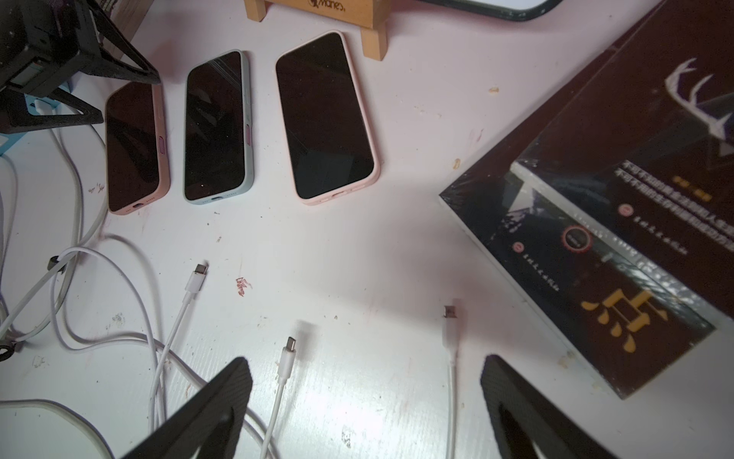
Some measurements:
| offset to the pink-cased phone at (371,179), gripper frame | right by 0.005 m; up by 0.028 m; forward by 0.135 m |
